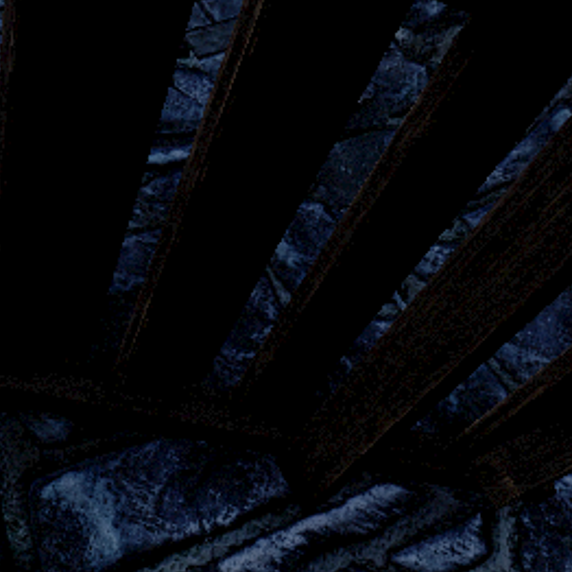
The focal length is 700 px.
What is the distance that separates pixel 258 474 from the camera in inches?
86.7

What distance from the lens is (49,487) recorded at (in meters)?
1.89

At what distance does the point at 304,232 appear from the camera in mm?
3087

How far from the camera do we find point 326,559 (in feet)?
6.88

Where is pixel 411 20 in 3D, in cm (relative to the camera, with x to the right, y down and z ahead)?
(65, -141, 428)

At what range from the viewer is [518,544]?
8.02 feet

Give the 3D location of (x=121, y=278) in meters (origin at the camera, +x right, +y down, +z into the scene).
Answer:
(-0.60, -0.02, 2.51)

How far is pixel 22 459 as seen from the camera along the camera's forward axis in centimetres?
191

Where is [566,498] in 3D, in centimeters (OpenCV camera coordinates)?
(105, 82, 268)

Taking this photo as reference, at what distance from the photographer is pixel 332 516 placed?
221cm

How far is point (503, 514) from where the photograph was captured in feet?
8.22

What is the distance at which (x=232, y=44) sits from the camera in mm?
1324
